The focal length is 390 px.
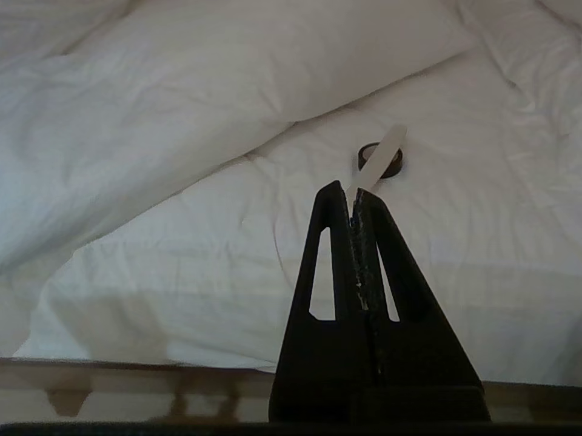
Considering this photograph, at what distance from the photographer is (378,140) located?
0.52 meters

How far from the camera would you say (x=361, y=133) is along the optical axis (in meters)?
0.53

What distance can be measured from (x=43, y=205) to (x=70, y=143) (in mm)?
75

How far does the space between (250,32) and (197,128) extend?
0.14 metres

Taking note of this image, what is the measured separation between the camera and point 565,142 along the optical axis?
17.88 inches

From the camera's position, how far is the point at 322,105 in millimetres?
523

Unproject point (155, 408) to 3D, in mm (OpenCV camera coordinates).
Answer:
(-281, 398, 842)

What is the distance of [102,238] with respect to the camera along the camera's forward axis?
466mm

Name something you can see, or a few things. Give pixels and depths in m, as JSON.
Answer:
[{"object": "pale strip", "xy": [381, 161], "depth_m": 0.457}, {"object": "bed", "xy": [480, 254], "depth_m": 0.407}]

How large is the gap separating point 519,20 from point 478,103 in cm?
22.1

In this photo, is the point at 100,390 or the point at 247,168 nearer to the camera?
the point at 247,168

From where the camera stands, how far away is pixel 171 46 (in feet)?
1.65

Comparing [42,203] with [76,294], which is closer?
[42,203]

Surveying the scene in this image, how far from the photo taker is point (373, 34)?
20.68 inches

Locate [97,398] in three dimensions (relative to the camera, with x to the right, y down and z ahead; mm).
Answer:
(-410, 386, 870)

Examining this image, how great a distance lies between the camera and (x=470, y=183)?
0.45 meters

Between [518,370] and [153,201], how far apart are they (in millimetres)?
505

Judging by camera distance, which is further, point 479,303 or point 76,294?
point 76,294
